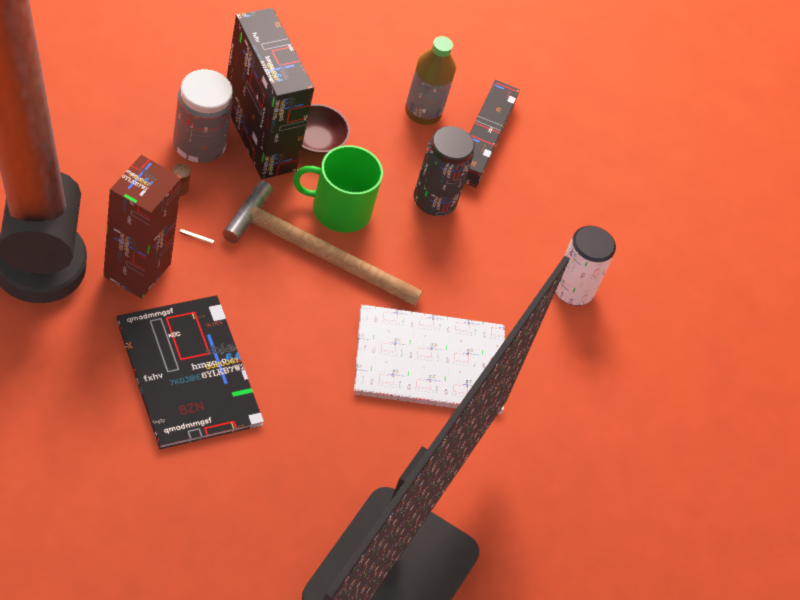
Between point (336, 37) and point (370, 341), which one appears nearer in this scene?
point (370, 341)

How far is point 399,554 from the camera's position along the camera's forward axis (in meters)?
2.25

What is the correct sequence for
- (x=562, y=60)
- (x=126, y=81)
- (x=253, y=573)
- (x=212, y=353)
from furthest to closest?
(x=562, y=60) → (x=126, y=81) → (x=212, y=353) → (x=253, y=573)

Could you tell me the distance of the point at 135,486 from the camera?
7.738 ft

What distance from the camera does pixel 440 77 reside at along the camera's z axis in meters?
2.72

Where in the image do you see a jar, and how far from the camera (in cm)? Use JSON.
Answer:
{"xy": [203, 116], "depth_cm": 259.1}

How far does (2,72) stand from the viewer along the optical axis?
6.990ft

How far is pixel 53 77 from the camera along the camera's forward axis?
2727 mm

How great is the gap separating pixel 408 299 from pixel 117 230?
1.456 ft

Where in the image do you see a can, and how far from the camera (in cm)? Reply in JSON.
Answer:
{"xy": [585, 264], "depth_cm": 257.3}

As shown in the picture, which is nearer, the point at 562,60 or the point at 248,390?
the point at 248,390

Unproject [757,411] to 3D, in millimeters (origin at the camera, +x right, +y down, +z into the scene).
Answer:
(530, 165, 2612)

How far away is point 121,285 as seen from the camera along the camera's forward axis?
2.53 metres

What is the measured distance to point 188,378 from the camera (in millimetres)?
2454

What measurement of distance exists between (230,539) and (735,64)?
1.27 m

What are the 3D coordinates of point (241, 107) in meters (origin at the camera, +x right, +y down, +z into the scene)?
(-0.242, -0.294, 2.687)

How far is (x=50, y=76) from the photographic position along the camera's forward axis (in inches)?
107.38

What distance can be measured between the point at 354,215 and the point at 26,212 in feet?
1.67

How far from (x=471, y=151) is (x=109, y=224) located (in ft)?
1.80
